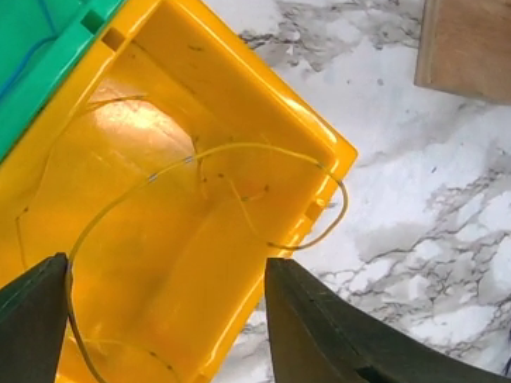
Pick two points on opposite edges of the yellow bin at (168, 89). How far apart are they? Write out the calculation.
Real span ~ 11.7 cm
Opposite edges: (19, 141), (247, 318)
Span in the image = sqrt((247 - 19)**2 + (318 - 141)**2) = 289 px
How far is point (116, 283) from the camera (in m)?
0.29
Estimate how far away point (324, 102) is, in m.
0.33
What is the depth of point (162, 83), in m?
0.29
